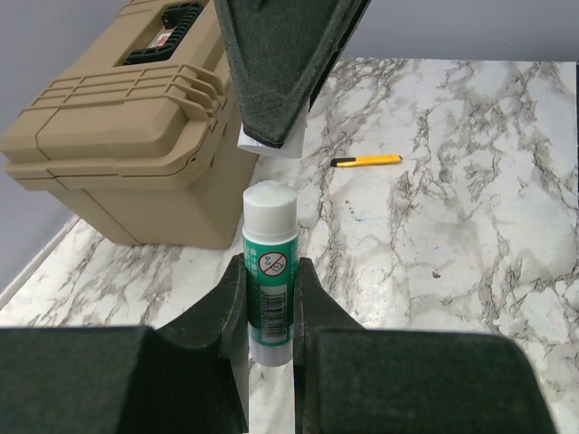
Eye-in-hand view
* **the surface at [450, 153] depth (from camera):** 51.8 cm
* **the surface at [334, 404] depth from viewpoint:** 3.2 cm
* **depth to the surface at [168, 88]:** 35.7 cm
* **the surface at [181, 86] depth estimate:** 35.8 cm
* **estimated 3D distance, the surface at [228, 294] to the surface at [272, 279]:** 2.3 cm
